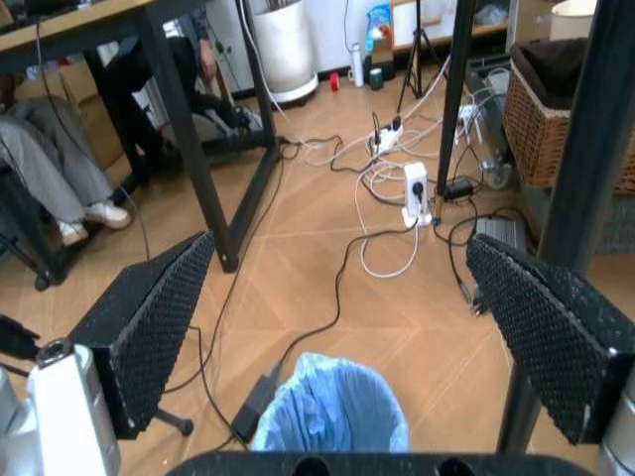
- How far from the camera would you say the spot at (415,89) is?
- 1.89 metres
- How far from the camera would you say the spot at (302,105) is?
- 2.25 metres
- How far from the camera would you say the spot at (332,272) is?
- 1.10 metres
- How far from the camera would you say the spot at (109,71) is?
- 1.74 metres
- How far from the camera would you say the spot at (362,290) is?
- 1.01 metres
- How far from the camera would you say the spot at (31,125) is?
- 1.26 metres
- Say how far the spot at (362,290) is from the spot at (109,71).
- 1.68 metres
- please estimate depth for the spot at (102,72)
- 1.78 metres
